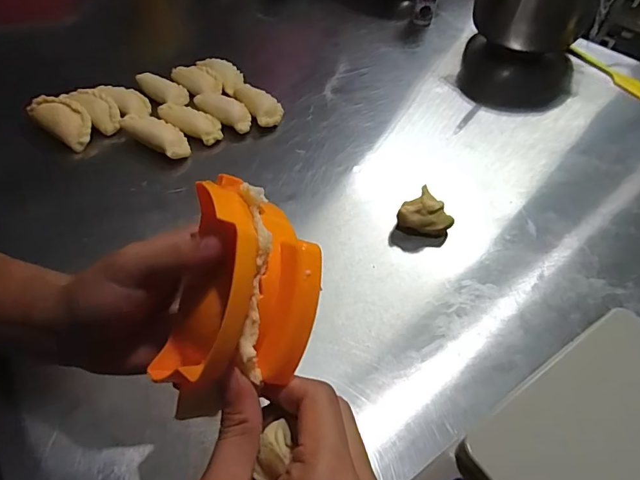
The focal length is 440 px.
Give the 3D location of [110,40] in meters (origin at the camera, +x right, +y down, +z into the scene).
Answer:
(-0.559, -0.530, 1.108)

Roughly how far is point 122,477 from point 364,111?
50.1 centimetres

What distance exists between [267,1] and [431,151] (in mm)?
749

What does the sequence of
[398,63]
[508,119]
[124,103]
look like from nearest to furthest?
1. [124,103]
2. [508,119]
3. [398,63]

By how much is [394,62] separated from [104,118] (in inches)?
18.30

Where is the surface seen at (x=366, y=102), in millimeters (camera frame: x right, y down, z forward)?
(64, -194, 616)

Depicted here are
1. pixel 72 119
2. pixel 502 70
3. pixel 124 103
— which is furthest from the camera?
pixel 502 70

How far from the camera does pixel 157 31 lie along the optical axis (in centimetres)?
108.8

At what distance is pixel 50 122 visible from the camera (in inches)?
18.64

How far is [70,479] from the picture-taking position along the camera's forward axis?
26.1cm

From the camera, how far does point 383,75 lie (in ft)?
2.216

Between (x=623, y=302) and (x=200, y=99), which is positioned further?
(x=200, y=99)

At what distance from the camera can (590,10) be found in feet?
2.238

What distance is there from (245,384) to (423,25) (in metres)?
0.811

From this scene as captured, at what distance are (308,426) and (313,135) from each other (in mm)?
424

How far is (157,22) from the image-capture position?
106.9cm

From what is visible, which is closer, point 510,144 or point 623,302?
point 623,302

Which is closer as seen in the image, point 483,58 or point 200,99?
point 200,99

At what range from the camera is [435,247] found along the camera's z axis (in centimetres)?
45.8

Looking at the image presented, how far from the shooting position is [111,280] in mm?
209

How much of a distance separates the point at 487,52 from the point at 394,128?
36.8cm

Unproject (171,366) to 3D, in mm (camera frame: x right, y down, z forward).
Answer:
(-78, 66, 226)

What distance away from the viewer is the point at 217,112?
0.529 metres
